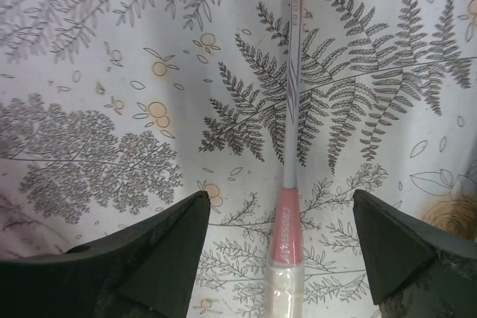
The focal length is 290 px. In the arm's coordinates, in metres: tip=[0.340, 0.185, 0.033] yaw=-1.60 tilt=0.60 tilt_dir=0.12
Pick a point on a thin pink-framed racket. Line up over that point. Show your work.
Thin pink-framed racket: pixel (285, 238)
Where the gripper would land: (284, 185)
Offset right in the picture: about 0.002 m
Offset up in the picture: about -0.030 m
Picture right, in the arm's axes = (cos(yaw), sin(yaw)) = (cos(-1.60), sin(-1.60)) = (-0.029, -1.000)
Picture up, in the arm's axes = (-sin(yaw), cos(yaw)) = (1.000, -0.029)
Move = offset right * picture right + offset up * picture up = 0.002 * (-0.029, -1.000) + (-0.030) * (1.000, -0.029) = (-0.030, -0.001) m
Goal = tip + move = (0.340, 0.185) + (-0.030, -0.001) = (0.310, 0.184) m
Distance to move = sqrt((-0.030)^2 + (-0.001)^2) = 0.030 m
Lined up already (within 0.02 m)? 0.030 >= 0.02, so no
